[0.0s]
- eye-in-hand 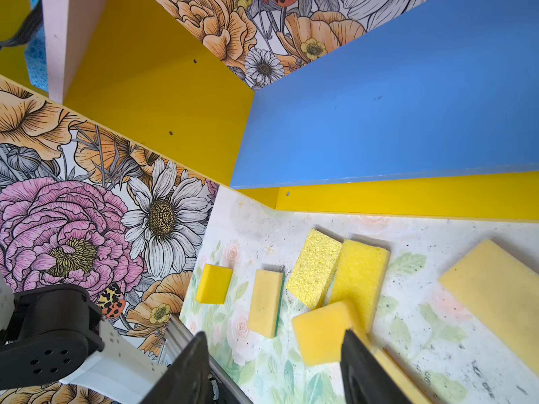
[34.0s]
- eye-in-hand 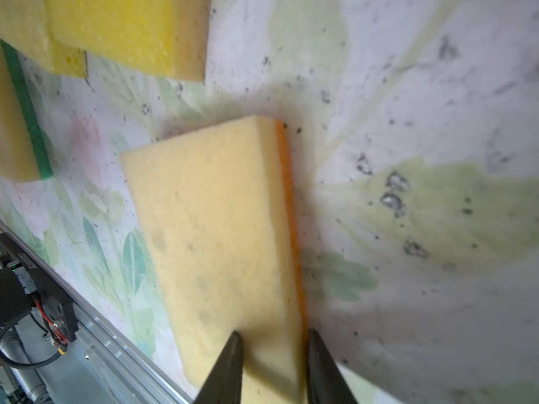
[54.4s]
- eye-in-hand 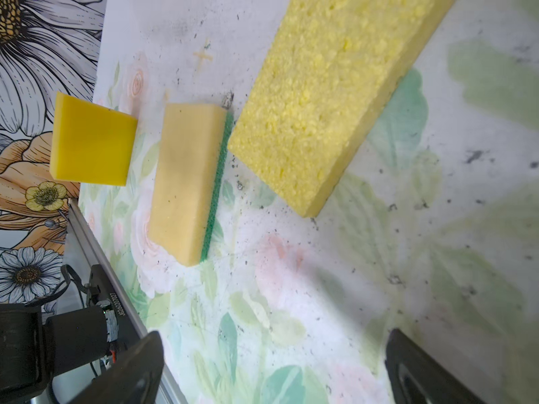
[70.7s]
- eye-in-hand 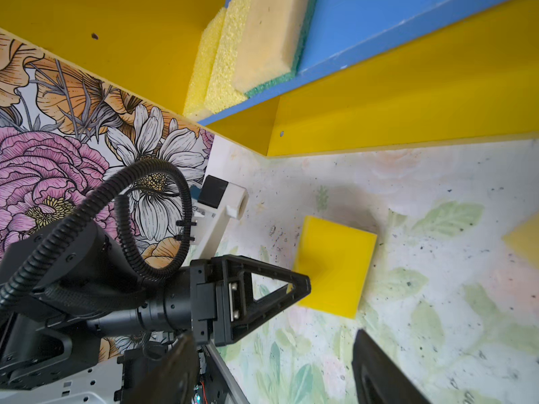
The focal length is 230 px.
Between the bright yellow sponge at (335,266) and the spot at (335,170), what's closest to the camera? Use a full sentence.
In the depth comparison of the bright yellow sponge at (335,266) and the spot at (335,170), the closer one is the bright yellow sponge at (335,266).
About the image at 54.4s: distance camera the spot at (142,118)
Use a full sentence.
The spot at (142,118) is at a depth of 28.2 cm.
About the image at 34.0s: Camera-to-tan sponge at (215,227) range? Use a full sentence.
The tan sponge at (215,227) sits 7.8 cm from the camera.
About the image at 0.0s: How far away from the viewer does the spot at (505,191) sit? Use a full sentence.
Relative to the camera, the spot at (505,191) sits at a depth of 26.1 cm.
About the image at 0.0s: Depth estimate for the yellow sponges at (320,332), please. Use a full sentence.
The estimated depth of the yellow sponges at (320,332) from the camera is 33.0 cm.
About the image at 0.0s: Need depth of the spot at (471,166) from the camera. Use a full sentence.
The estimated depth of the spot at (471,166) from the camera is 18.5 cm.
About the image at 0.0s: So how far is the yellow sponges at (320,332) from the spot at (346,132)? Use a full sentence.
Between the yellow sponges at (320,332) and the spot at (346,132), the distance is 27.0 cm.
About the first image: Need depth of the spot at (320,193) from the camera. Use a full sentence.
The z-distance from the camera to the spot at (320,193) is 45.0 cm.
